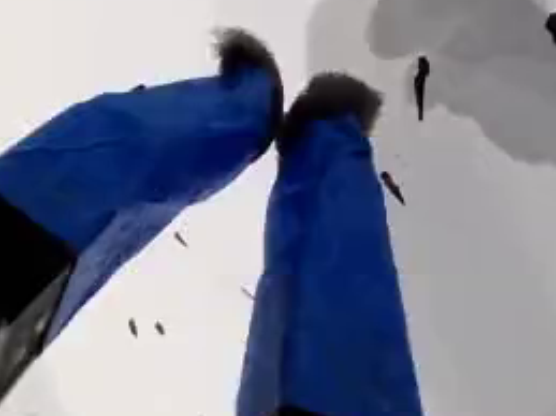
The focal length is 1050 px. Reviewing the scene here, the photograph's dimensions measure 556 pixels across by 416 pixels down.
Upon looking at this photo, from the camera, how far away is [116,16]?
21.7 cm

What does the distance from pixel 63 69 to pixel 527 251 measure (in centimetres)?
11.8

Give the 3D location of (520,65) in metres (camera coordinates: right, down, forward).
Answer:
(0.036, -0.021, 0.155)

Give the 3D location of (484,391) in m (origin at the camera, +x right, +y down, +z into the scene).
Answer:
(0.035, 0.031, 0.180)

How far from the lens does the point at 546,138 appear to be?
0.157 meters

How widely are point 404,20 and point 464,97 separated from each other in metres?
0.016

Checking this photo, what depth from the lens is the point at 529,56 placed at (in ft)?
0.505

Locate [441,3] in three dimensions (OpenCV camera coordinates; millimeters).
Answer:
(25, -31, 161)

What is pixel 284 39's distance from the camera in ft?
0.608

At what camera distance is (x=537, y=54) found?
0.153 m

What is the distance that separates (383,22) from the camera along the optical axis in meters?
0.170

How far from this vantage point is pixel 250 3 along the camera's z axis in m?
0.189

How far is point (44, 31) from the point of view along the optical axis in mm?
237

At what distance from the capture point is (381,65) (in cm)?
17.3
